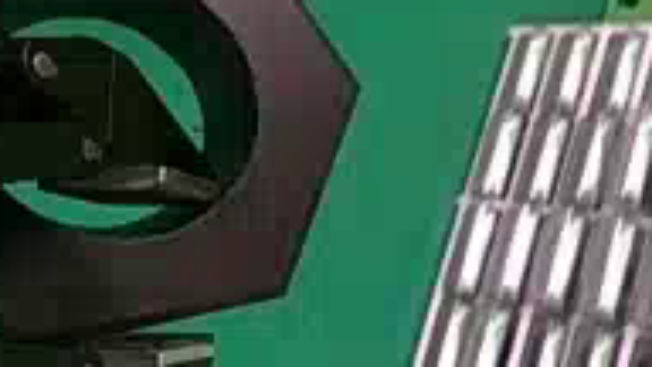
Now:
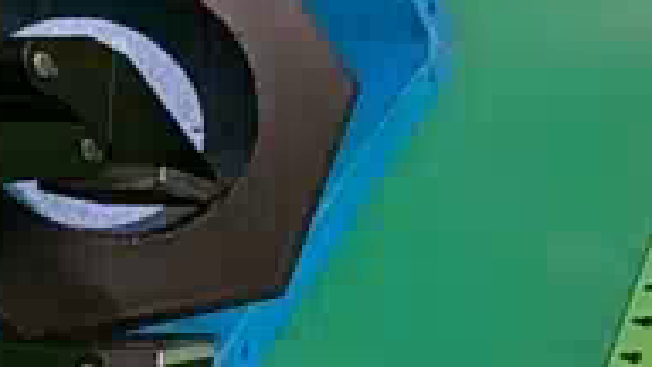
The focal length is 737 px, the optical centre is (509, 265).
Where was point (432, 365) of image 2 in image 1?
out of view
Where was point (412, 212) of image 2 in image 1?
out of view
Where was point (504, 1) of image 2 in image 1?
out of view
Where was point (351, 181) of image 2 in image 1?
out of view
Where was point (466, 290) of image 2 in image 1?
out of view
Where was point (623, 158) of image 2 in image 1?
out of view
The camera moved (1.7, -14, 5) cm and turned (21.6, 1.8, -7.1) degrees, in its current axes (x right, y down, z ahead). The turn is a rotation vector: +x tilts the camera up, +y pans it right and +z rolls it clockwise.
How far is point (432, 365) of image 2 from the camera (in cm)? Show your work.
Match in image 1: out of view, so can't triangulate
Depth by eye ≈ 57.2 cm
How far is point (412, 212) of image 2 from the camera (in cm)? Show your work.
Match in image 1: out of view, so can't triangulate
Depth by eye ≈ 54.4 cm
